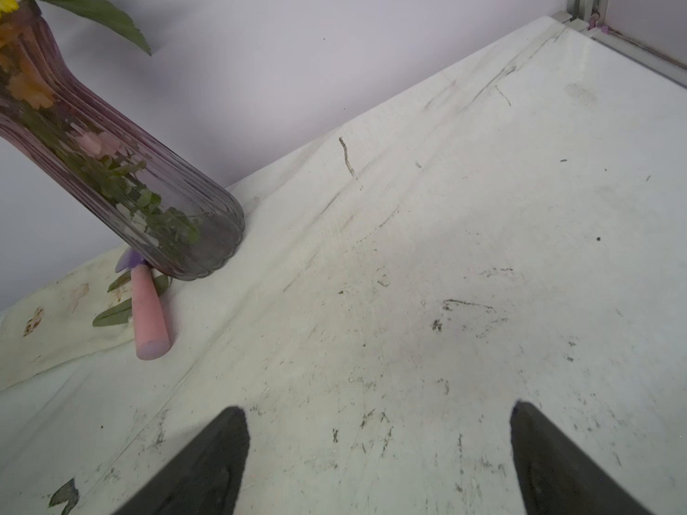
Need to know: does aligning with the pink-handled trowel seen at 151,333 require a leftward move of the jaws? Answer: yes
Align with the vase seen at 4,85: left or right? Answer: left
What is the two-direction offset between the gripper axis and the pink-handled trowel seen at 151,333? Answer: left by 19.9 cm, down by 11.2 cm
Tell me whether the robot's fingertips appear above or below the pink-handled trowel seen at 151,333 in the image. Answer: below
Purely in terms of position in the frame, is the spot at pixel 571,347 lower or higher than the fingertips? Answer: higher
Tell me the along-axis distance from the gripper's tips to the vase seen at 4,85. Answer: about 15.3 cm
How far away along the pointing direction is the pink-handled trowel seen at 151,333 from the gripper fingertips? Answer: about 15.9 cm
